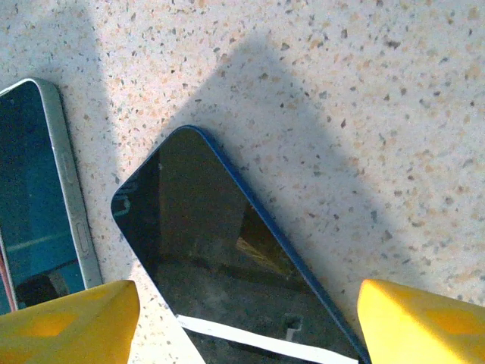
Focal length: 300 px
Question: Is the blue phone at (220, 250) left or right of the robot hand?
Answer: left

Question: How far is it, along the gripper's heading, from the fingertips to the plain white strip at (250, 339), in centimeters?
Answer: 2.1cm

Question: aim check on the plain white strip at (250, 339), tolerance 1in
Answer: no

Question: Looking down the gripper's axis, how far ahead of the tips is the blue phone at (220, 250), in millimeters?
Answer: 40mm

